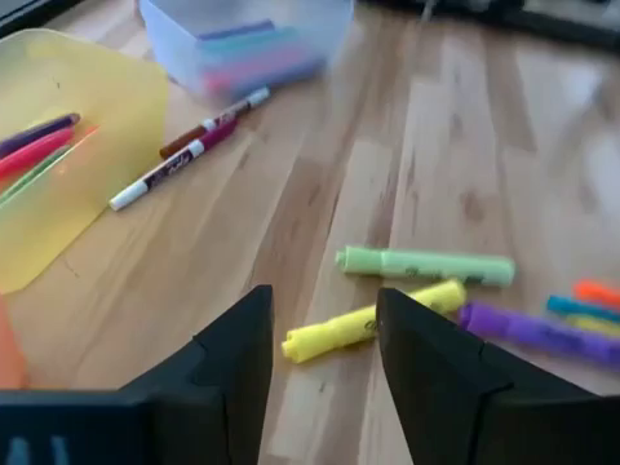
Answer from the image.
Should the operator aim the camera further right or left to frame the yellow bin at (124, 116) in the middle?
left
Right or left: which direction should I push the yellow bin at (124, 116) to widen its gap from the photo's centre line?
left
